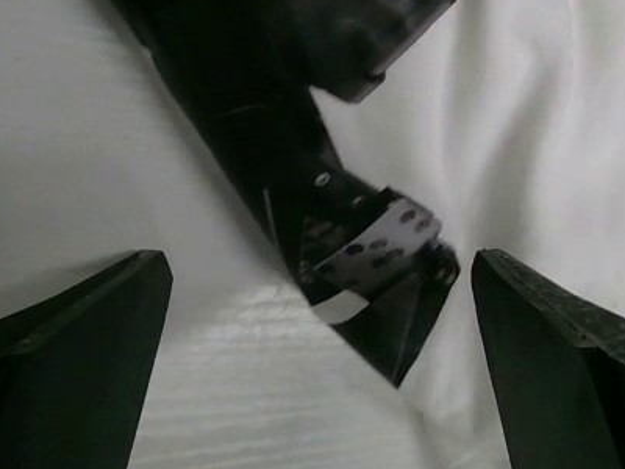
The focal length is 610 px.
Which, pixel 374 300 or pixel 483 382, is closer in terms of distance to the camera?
pixel 374 300

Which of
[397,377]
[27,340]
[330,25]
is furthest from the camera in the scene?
[397,377]

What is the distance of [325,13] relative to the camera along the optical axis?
0.120 metres

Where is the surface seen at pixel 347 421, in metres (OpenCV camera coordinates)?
(0.011, 0.057, 0.190)

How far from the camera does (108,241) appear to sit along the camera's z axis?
0.149 m

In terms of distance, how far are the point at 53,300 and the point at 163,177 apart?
0.156ft

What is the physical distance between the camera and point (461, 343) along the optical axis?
19.1 cm

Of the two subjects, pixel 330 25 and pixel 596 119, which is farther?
pixel 596 119

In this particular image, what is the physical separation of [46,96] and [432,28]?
9.7cm

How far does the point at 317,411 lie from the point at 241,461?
0.085 ft

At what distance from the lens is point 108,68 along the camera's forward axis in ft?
0.451

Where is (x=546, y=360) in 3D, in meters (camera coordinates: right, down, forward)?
(0.037, 0.020, 0.096)

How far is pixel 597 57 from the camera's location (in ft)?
0.594

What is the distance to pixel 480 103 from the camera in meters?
0.172

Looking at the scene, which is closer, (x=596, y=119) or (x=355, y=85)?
(x=355, y=85)

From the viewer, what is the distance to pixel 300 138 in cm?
13.0

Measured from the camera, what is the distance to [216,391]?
0.172m

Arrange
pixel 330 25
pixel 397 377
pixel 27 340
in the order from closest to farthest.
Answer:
pixel 27 340 < pixel 330 25 < pixel 397 377

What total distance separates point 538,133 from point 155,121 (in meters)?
0.112

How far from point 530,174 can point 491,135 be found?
20 mm

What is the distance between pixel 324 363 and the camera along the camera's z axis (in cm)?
18.1

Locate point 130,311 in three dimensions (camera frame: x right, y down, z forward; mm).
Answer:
(-37, 16, 128)

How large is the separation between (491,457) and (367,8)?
158mm
